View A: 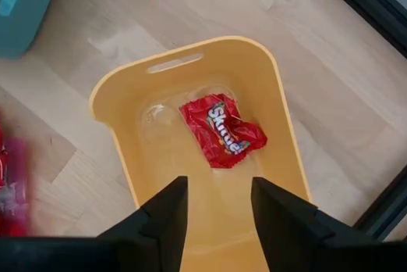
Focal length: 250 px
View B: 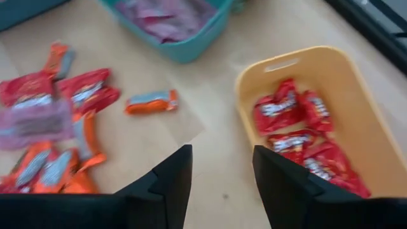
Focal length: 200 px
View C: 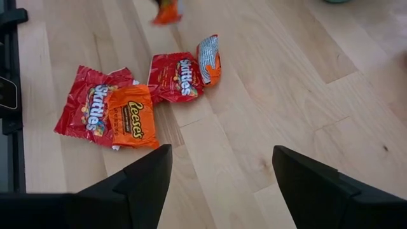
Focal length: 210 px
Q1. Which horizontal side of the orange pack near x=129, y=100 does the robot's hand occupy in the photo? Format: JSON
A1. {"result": "right"}

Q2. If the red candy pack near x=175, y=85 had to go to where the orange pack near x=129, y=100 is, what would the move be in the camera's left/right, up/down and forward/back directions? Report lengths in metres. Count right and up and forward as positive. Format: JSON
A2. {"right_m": -0.050, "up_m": -0.020, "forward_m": -0.015}

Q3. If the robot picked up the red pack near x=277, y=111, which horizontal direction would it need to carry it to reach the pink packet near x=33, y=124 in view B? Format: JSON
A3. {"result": "left"}

